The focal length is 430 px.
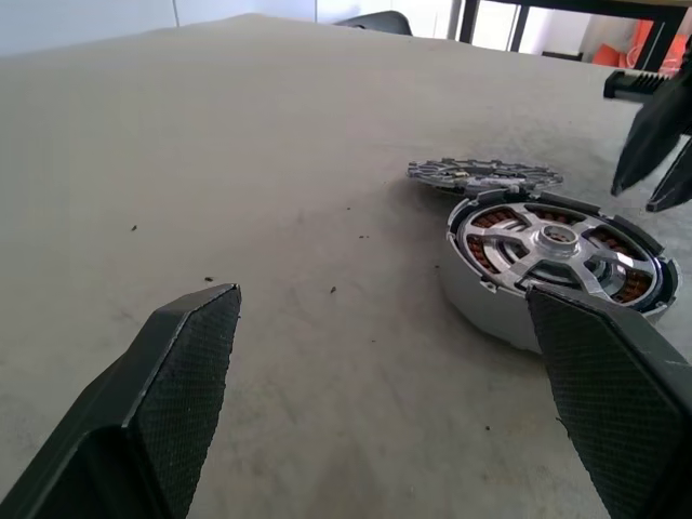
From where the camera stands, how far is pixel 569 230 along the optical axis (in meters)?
0.180

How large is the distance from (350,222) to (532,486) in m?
0.147

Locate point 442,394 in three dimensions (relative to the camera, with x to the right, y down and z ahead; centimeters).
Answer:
(3.4, 4.6, 14.6)

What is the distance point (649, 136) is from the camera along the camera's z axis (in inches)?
8.12

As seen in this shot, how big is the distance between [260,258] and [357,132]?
6.63 inches

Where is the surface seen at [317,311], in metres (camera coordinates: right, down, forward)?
(-0.011, 0.020, 0.176)

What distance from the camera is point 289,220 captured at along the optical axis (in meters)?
0.228

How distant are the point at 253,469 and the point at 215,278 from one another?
9.0cm

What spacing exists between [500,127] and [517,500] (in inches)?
12.13

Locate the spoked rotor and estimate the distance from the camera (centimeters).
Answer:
[553, 239], 17.5 centimeters

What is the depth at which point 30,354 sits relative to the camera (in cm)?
15.6

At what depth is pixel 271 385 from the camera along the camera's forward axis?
146mm

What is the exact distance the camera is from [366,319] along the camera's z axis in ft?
0.569

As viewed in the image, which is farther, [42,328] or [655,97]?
[655,97]

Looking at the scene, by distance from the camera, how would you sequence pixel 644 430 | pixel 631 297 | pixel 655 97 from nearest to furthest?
1. pixel 644 430
2. pixel 631 297
3. pixel 655 97

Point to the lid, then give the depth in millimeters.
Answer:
[482,174], 248 millimeters

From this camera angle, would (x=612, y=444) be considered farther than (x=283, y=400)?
No

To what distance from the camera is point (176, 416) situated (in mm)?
68

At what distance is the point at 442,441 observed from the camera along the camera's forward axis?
0.132 meters
